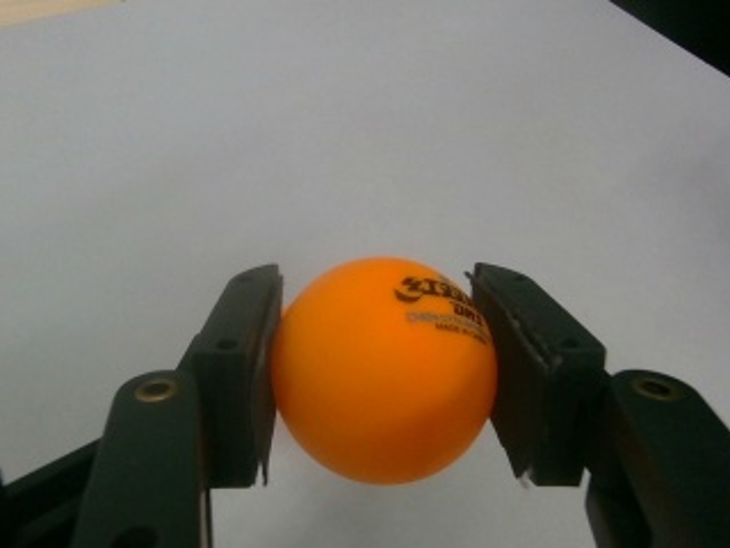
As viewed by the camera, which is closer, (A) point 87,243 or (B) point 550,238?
(A) point 87,243

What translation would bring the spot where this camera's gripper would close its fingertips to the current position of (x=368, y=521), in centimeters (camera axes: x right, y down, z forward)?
(0.0, 8.2, 6.6)

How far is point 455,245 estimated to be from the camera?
0.864 feet

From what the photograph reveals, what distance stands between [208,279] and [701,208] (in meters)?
0.315

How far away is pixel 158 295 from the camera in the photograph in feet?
0.672

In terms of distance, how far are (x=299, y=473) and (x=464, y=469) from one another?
6.6cm

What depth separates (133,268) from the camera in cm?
20.9

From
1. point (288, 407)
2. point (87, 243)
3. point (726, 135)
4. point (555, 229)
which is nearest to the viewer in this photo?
point (288, 407)

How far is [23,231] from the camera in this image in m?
0.204

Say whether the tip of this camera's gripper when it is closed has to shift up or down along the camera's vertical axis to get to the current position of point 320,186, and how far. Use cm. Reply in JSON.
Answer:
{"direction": "up", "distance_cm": 5.4}

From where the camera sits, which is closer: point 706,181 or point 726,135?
point 706,181

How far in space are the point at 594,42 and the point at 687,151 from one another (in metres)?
0.128

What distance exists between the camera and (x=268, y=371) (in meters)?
0.087

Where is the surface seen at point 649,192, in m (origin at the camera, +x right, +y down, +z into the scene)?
(0.182, -0.052, 0.331)

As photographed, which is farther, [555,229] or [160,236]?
[555,229]

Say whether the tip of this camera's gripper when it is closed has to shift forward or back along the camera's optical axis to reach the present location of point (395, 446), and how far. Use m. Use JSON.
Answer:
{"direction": "back", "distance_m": 0.038}

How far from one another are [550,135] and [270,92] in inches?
7.36

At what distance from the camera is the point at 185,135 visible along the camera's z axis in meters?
0.257

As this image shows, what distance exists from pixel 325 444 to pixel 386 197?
203 millimetres

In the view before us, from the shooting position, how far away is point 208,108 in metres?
0.272

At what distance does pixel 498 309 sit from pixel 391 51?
314mm

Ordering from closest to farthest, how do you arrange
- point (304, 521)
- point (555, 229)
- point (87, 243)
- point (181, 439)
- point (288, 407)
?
point (181, 439), point (288, 407), point (304, 521), point (87, 243), point (555, 229)

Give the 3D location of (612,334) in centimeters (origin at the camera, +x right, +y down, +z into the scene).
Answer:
(12.4, 3.1, 25.8)

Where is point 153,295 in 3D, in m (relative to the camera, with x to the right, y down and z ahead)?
(-0.090, 0.009, 0.204)

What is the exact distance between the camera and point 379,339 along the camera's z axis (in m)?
0.068

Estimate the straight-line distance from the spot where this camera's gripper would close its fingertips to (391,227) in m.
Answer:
0.149

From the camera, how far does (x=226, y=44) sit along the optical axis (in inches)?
12.05
